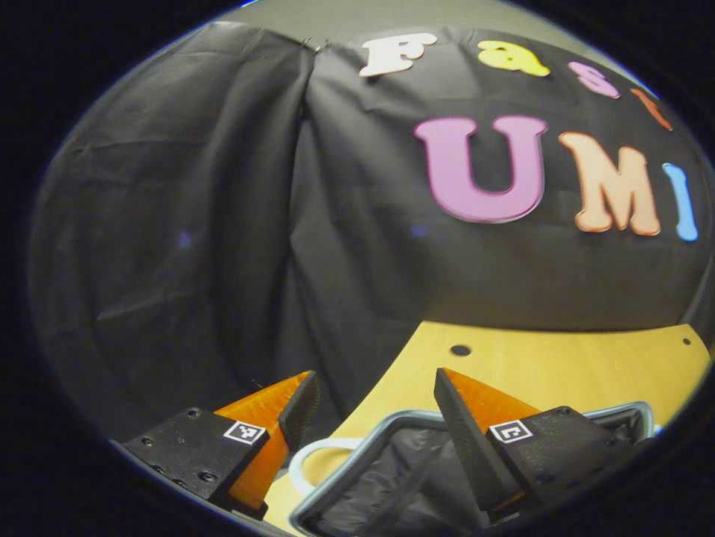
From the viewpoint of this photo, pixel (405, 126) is 48.2 cm away.
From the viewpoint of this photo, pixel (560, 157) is 33.3 cm away.
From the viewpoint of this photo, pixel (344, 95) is 51.8 cm away.
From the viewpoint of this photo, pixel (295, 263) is 66.5 cm away.
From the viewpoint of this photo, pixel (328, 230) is 64.7 cm away.
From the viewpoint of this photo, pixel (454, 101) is 40.4 cm away.
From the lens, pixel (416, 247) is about 56.8 cm away.
